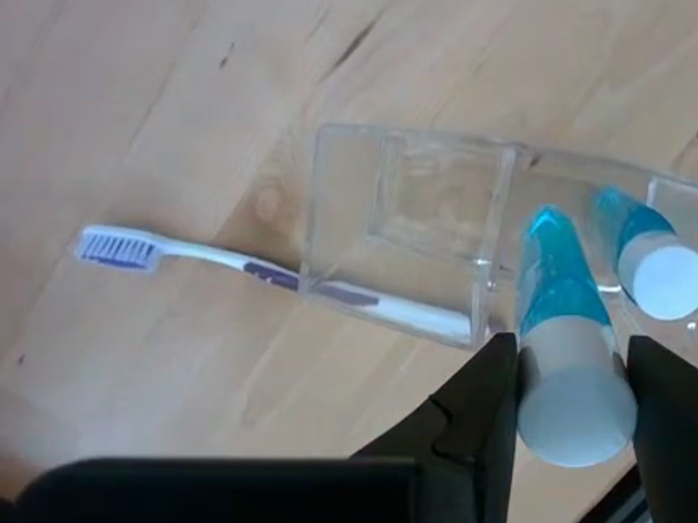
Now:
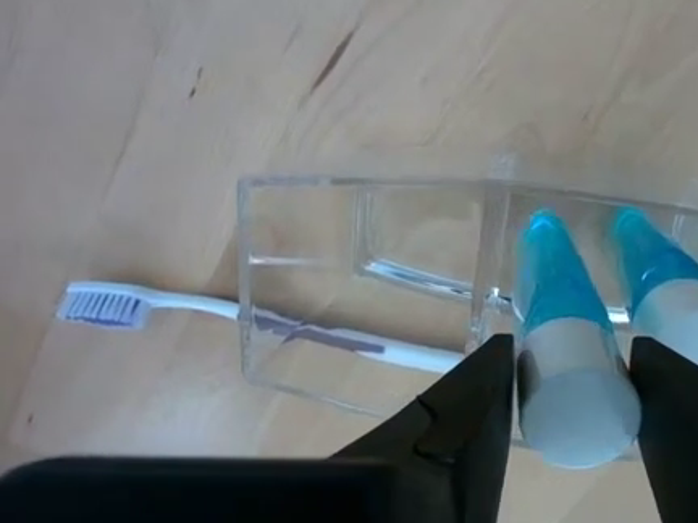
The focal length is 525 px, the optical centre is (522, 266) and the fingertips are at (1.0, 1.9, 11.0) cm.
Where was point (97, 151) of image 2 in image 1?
[126, 107]
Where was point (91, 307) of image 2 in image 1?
[107, 249]
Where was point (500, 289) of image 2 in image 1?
[494, 258]
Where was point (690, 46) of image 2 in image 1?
[652, 59]
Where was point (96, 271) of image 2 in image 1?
[110, 218]
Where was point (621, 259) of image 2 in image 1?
[600, 224]
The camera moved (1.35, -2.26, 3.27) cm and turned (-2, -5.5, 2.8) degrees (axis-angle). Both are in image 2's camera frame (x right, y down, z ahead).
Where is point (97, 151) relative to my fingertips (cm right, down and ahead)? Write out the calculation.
Match in image 1: (126, 107)
Lens distortion: small
With the camera's turn undone = (126, 107) rotated by (2, 5.5, -2.8) degrees = (189, 115)
Disparity in x = 189 - 97 = 92 px
Pixels from centre = 189 - 522 = -333 px
Depth = (focal length * move right - pixels from centre * move ahead) / disparity = (525 * 1.35 - (-333) * 3.27) / 92 = (708.75 - (-1088.91)) / 92 = 1797.66 / 92 = 19.5 cm
Right of the camera ≈ -16.0 cm
Down from the camera ≈ -4.4 cm
Offset = (right, down, depth) - fingertips = (-16.0, -4.4, 19.5) - (1.0, 1.9, 11.0) = (-17.0, -6.3, 8.5) cm
Would the fingertips close on that exact spot? no
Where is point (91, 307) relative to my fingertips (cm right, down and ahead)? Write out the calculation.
Match in image 1: (107, 249)
Lens distortion: small
With the camera's turn undone = (107, 249) rotated by (2, 5.5, -2.8) degrees = (182, 250)
Disparity in x = 182 - 91 = 91 px
Pixels from centre = 182 - 522 = -340 px
Depth = (focal length * move right - pixels from centre * move ahead) / disparity = (525 * 1.35 - (-340) * 3.27) / 91 = (708.75 - (-1111.8)) / 91 = 1820.55 / 91 = 20.0 cm
Right of the camera ≈ -16.7 cm
Down from the camera ≈ 1.6 cm
Offset = (right, down, depth) - fingertips = (-16.7, 1.6, 20.0) - (1.0, 1.9, 11.0) = (-17.7, -0.3, 9.0) cm
Would the fingertips close on that exact spot? no
